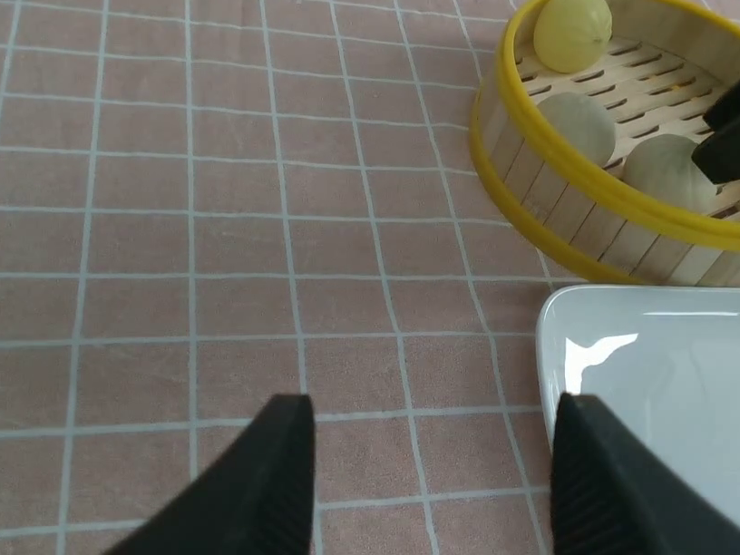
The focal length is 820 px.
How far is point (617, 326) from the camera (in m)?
0.43
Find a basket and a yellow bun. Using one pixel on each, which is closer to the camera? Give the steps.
Basket: pixel (616, 236), depth: about 44.5 cm
Yellow bun: pixel (575, 21), depth: about 51.7 cm
Compare the depths: 44.5 < 51.7
Closer: basket
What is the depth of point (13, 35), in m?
0.45
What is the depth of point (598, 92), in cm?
53.1
